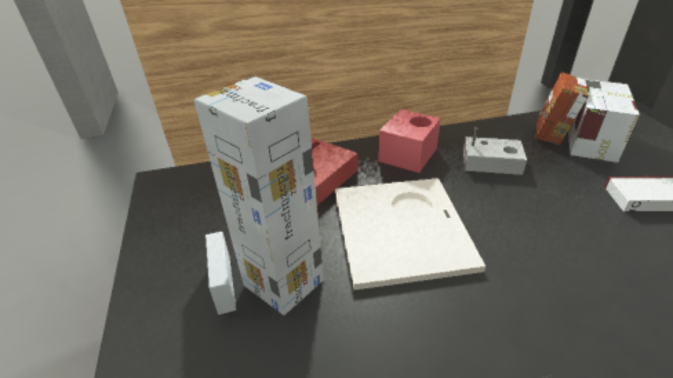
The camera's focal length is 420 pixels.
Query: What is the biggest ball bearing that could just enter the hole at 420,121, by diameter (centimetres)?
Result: 3.0 centimetres
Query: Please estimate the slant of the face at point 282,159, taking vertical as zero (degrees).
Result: 0°
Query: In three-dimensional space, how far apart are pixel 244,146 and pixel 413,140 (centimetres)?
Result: 29.5 centimetres
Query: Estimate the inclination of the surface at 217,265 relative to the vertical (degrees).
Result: 89°
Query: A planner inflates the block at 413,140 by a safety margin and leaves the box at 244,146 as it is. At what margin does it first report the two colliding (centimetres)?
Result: 20.5 centimetres
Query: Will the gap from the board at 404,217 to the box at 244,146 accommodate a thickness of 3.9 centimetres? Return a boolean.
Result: false
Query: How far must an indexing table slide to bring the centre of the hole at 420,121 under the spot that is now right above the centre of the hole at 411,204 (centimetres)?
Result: 12.9 centimetres
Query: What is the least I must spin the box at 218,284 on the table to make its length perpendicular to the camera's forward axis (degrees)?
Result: 74°
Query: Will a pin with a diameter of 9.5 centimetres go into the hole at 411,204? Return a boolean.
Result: false
